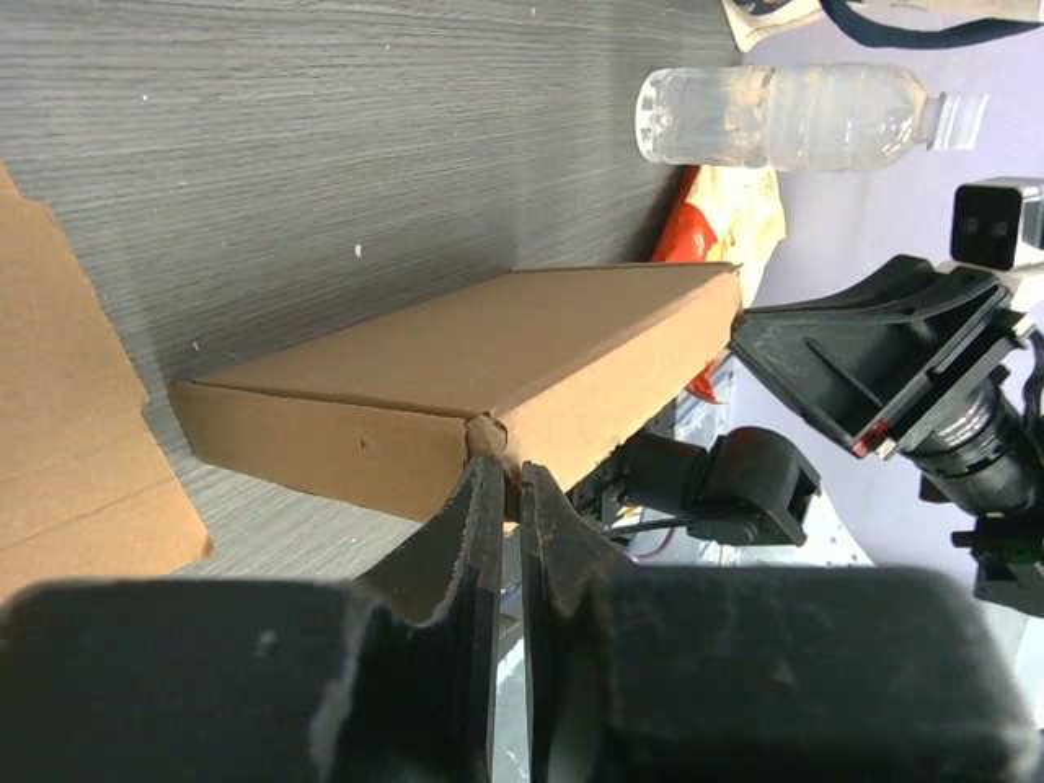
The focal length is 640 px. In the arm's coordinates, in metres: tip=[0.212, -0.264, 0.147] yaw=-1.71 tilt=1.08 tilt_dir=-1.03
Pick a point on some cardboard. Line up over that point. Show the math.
Cardboard: pixel (539, 366)
Going straight down, the gripper lands at: (414, 447)
Error right in the image ≈ 0.034 m
Error up in the image ≈ 0.017 m
Image right, in the arm's axes = (cos(yaw), sin(yaw)) = (cos(-1.71), sin(-1.71)) = (-0.139, -0.990)
Image up, in the arm's axes = (-sin(yaw), cos(yaw)) = (0.990, -0.139)
Move = error right * image right + error up * image up = 0.034 * (-0.139, -0.990) + 0.017 * (0.990, -0.139) = (0.012, -0.036) m
Goal = tip + move = (0.212, -0.264) + (0.012, -0.036) = (0.224, -0.300) m
Distance to move = sqrt(0.012^2 + (-0.036)^2) = 0.038 m
Lined up before the move (within 0.02 m)? 0.038 >= 0.02, so no
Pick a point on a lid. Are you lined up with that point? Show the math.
Lid: pixel (958, 110)
Going straight down, the gripper lands at: (414, 447)
Error right in the image ≈ 0.353 m
Error up in the image ≈ 0.114 m
Image right, in the arm's axes = (cos(yaw), sin(yaw)) = (cos(-1.71), sin(-1.71)) = (-0.139, -0.990)
Image up, in the arm's axes = (-sin(yaw), cos(yaw)) = (0.990, -0.139)
Move = error right * image right + error up * image up = 0.353 * (-0.139, -0.990) + 0.114 * (0.990, -0.139) = (0.064, -0.365) m
Goal = tip + move = (0.212, -0.264) + (0.064, -0.365) = (0.276, -0.629) m
Distance to move = sqrt(0.064^2 + (-0.365)^2) = 0.371 m
Lined up (within 0.02 m)? 0.371 >= 0.02, so no
